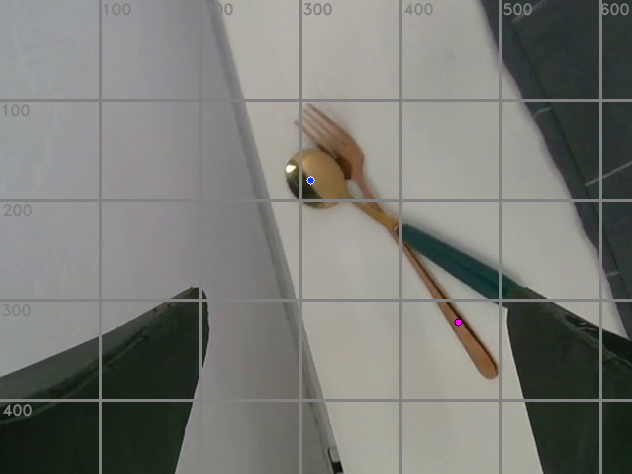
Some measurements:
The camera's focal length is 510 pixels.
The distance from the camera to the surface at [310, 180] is 341 mm.
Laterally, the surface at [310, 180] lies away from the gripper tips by 32 mm to the left.
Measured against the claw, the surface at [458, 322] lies right.
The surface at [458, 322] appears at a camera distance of 296 mm.
